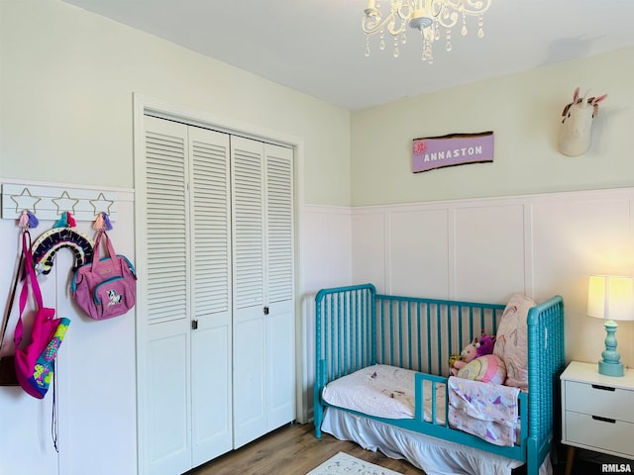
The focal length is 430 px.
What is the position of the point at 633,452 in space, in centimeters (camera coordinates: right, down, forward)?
(158, 107, 216)

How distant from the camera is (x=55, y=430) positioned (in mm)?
1945

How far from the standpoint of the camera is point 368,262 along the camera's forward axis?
360 cm

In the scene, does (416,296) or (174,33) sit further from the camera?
(416,296)

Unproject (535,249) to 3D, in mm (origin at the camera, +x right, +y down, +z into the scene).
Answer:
(1404, 80, 2791)

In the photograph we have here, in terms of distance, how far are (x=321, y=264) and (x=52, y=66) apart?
2132mm

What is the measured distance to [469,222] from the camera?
10.1 ft

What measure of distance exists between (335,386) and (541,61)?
2.47 metres

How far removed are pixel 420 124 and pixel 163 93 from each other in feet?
6.18

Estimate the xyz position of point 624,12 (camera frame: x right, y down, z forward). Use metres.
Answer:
(1.50, -1.10, 2.12)

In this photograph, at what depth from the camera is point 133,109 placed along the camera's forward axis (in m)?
2.23

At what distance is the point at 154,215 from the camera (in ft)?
7.69

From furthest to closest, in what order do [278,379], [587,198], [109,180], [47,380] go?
[278,379], [587,198], [109,180], [47,380]

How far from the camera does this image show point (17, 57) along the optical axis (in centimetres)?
185

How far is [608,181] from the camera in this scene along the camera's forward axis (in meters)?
2.56

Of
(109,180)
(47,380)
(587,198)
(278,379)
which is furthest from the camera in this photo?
(278,379)

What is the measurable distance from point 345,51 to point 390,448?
2.46 metres

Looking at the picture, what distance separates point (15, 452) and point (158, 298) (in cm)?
89

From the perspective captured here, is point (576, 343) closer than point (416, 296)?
Yes

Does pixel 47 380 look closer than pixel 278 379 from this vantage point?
Yes

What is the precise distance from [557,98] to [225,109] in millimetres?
2080

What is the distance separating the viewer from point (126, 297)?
211 centimetres

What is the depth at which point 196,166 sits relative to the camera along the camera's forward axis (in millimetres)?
2553
